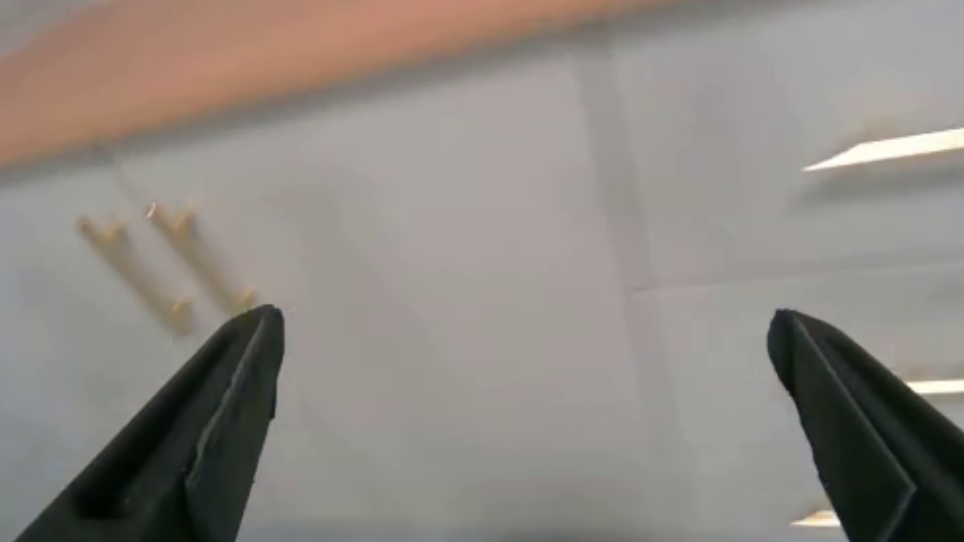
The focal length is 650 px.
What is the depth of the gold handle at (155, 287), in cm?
61.1
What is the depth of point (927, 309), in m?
0.512
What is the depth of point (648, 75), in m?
0.410
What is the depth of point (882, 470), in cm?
9.4
